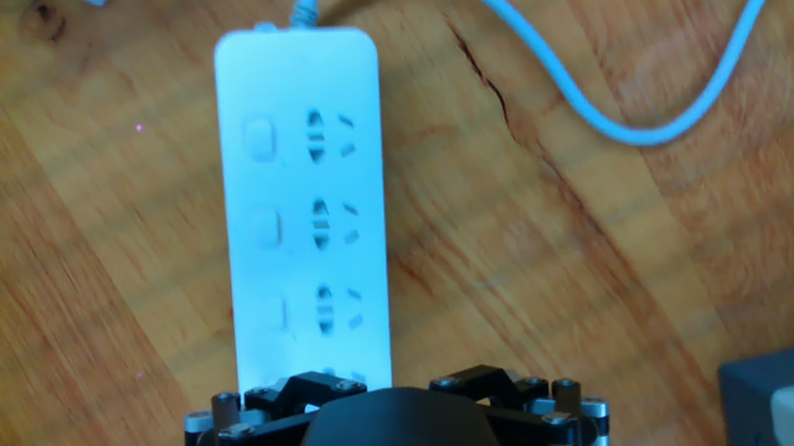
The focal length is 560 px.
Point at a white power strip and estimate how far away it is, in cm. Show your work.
Location: (295, 74)
Opposite edges: (227, 211), (382, 204)
Span in pixels = √((382 - 227)² + (211 - 204)²) = 155 px
Actual span ≈ 7.2 cm
Depth = focal length × actual span / span in pixels = 560 × 7.2 / 155 = 26.0 cm
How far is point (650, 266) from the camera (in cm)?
30.8
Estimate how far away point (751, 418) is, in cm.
29.1
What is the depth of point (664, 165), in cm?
30.2
